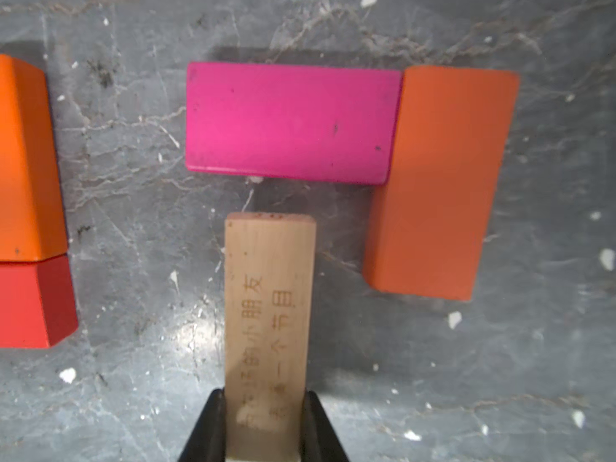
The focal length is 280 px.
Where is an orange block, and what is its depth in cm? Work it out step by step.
Location: (431, 207)
Edge pixels: (390, 168), (494, 192)
Span in pixels = sqrt((494 - 390)^2 + (192 - 168)^2) = 107 px
Physical span: about 3.0 cm
Depth = focal length * physical span / span in pixels = 280 * 3.0 / 107 = 7.9 cm
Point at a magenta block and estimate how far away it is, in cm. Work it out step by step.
Location: (304, 123)
Edge pixels: (186, 117), (394, 128)
Span in pixels = sqrt((394 - 186)^2 + (128 - 117)^2) = 208 px
Physical span: about 6.1 cm
Depth = focal length * physical span / span in pixels = 280 * 6.1 / 208 = 8.2 cm
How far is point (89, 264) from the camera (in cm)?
11.1
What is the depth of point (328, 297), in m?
0.106
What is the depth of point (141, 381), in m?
0.119
